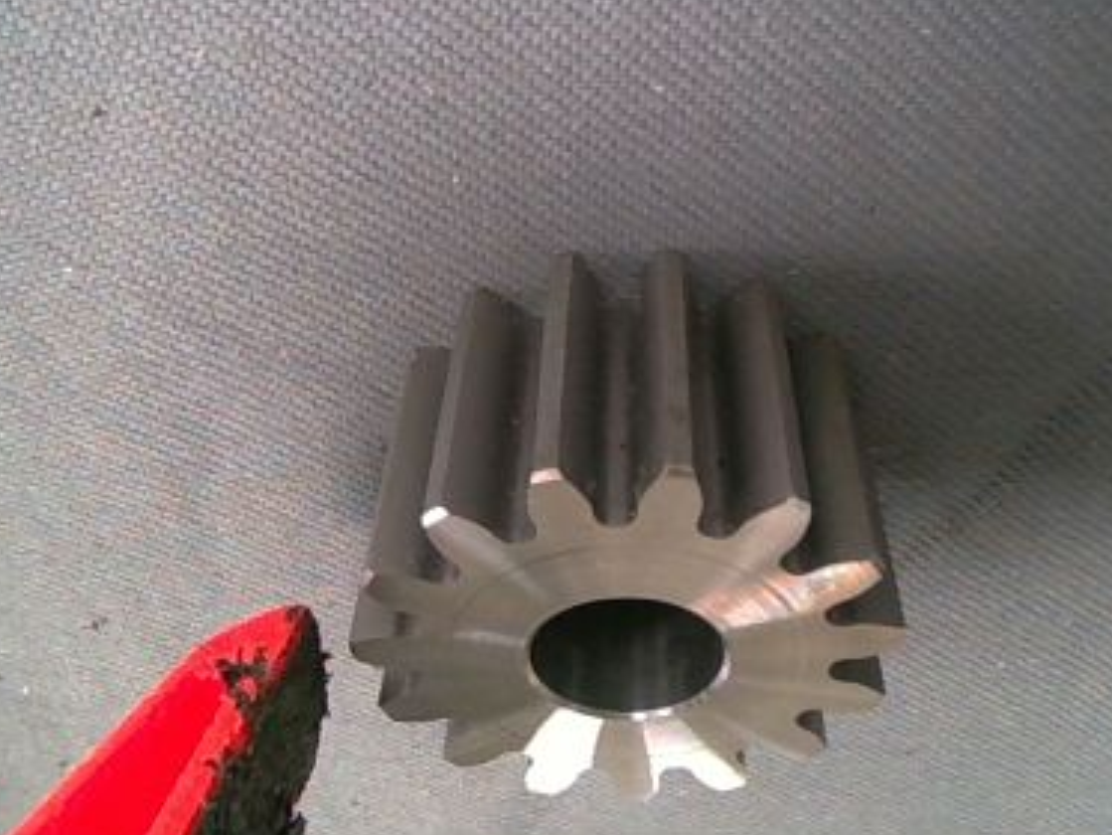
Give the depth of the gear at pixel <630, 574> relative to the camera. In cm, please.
8.0 cm.
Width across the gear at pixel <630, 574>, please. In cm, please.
3.6 cm.
